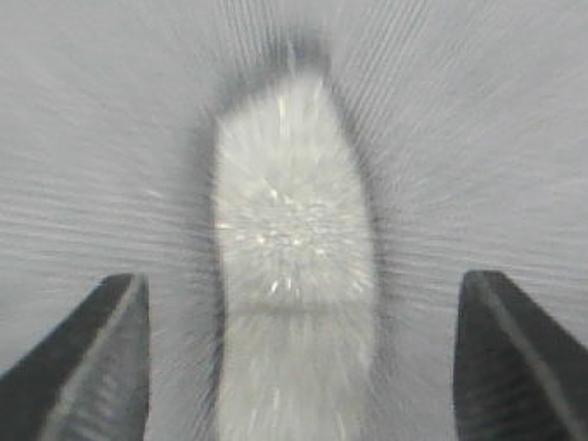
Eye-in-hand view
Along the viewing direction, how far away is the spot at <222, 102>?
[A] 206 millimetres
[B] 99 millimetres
[A]
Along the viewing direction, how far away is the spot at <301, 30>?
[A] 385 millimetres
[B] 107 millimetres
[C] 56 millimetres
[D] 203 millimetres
[D]
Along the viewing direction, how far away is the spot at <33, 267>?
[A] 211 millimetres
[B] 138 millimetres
[A]
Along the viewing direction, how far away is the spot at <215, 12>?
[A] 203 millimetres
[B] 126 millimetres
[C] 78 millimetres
[A]
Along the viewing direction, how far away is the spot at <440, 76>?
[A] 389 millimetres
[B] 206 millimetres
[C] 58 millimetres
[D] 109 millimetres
[B]
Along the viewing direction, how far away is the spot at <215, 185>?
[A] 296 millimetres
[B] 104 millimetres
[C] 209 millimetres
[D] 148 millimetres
[C]
